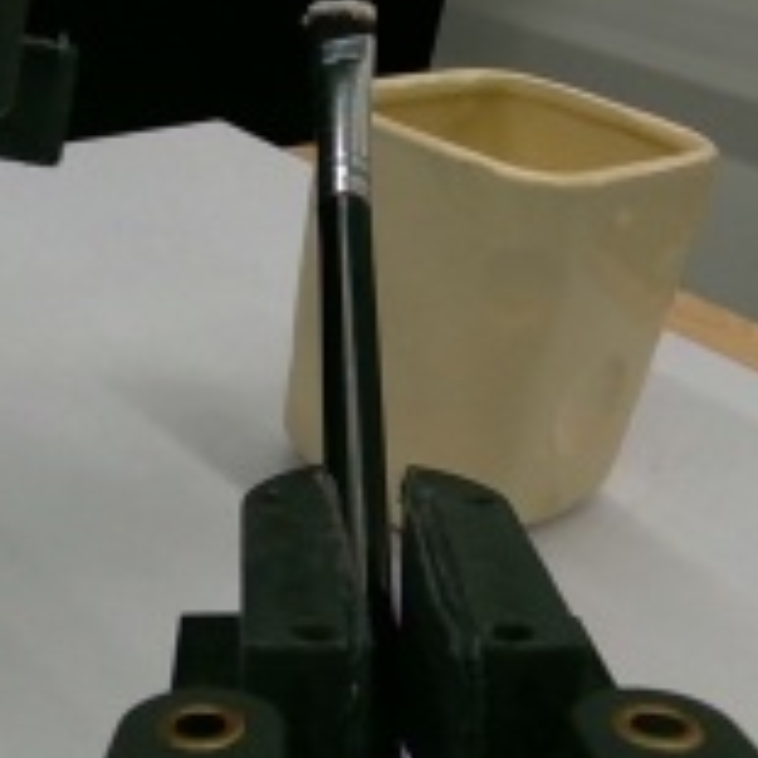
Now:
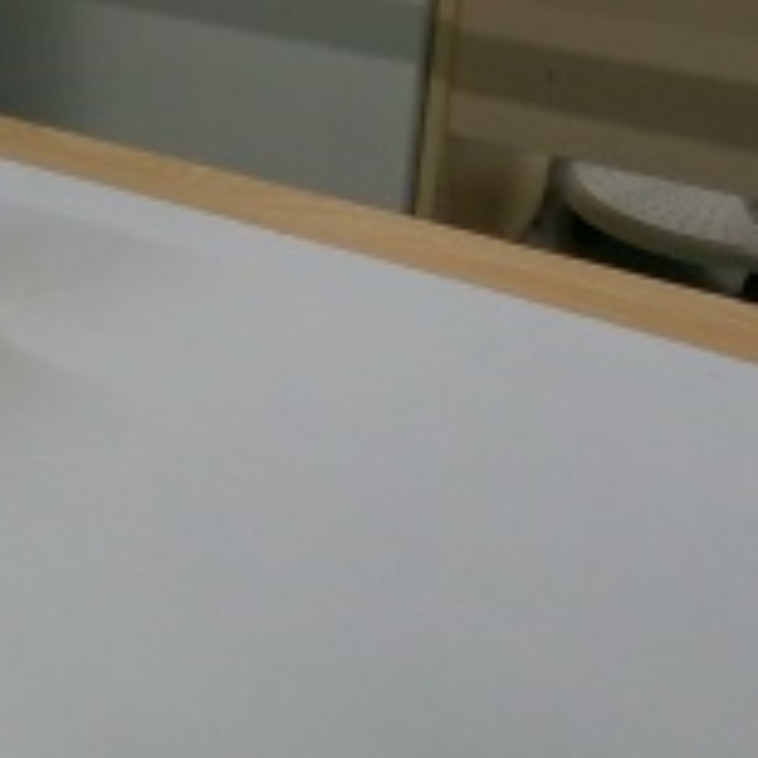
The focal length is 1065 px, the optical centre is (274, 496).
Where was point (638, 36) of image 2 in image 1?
out of view
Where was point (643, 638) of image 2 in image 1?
out of view
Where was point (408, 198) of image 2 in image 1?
out of view
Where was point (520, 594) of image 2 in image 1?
out of view
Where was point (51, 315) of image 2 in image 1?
[683, 502]
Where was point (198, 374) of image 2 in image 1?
out of view
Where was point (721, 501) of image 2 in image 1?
out of view
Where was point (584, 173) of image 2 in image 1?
out of view
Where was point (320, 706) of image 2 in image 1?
out of view
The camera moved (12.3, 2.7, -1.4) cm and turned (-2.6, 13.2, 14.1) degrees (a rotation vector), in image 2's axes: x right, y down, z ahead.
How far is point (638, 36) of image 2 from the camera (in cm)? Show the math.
Same point in image 1: out of view, so can't triangulate
Depth ≈ 129.3 cm
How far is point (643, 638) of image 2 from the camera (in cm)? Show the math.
Same point in image 1: out of view, so can't triangulate
Depth ≈ 25.0 cm
